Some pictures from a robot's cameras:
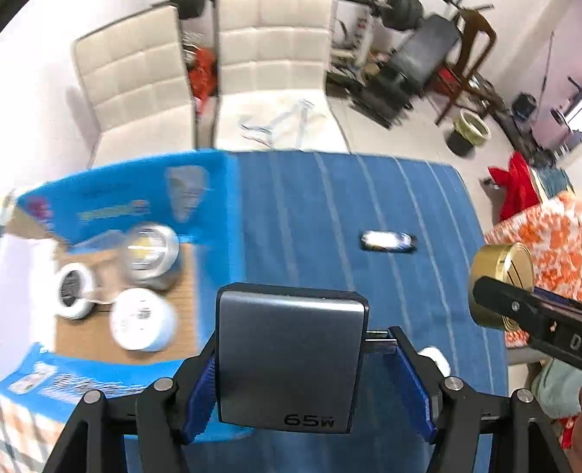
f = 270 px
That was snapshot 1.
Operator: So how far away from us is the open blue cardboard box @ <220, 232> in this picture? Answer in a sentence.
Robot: Looking through the camera, the open blue cardboard box @ <220, 232> is about 24.6 centimeters away.
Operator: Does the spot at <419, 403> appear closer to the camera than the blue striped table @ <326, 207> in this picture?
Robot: yes
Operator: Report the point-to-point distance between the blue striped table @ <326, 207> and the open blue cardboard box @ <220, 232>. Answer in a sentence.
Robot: Taking depth into account, the blue striped table @ <326, 207> and the open blue cardboard box @ <220, 232> are 16.4 centimeters apart.
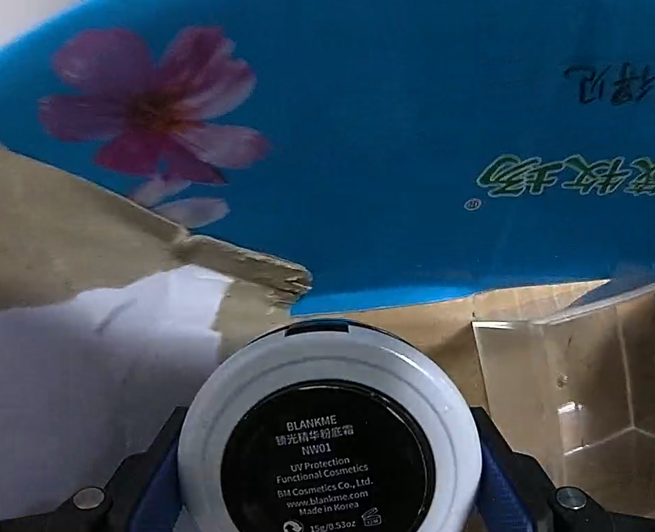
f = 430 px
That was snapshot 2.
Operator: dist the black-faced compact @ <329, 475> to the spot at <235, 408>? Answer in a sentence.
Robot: The actual distance between the black-faced compact @ <329, 475> and the spot at <235, 408> is close to 2.6 centimeters.
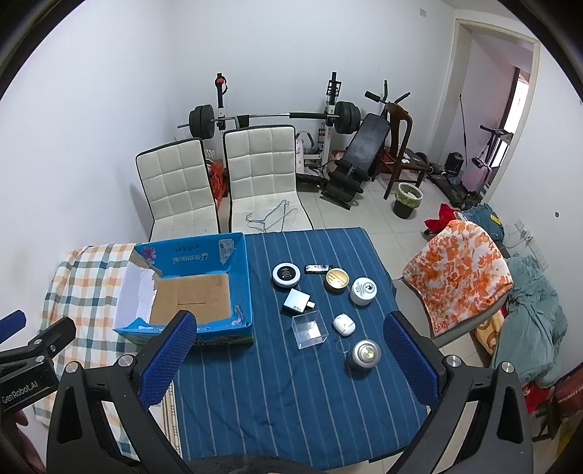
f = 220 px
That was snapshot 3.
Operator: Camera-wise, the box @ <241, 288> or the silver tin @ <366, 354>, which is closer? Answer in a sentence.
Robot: In the comparison between the box @ <241, 288> and the silver tin @ <366, 354>, the closer to the camera is the silver tin.
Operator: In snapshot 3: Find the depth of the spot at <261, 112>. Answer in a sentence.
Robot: The distance between the camera and the spot at <261, 112> comes out to 190.8 centimeters.
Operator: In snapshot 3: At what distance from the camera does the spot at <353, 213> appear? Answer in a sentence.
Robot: The depth at the spot at <353, 213> is 192.2 centimeters.
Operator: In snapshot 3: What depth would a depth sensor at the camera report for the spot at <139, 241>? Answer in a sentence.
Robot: The depth of the spot at <139, 241> is 123.3 centimeters.
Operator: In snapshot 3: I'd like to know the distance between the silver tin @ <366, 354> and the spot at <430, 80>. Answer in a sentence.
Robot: Going straight from the silver tin @ <366, 354> to the spot at <430, 80> covers 287.4 centimeters.
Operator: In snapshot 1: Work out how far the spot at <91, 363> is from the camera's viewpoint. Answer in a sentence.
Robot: Measured from the camera, the spot at <91, 363> is 23.7 centimeters away.
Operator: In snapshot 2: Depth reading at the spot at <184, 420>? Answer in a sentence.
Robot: The distance from the camera to the spot at <184, 420> is 9.1 centimeters.
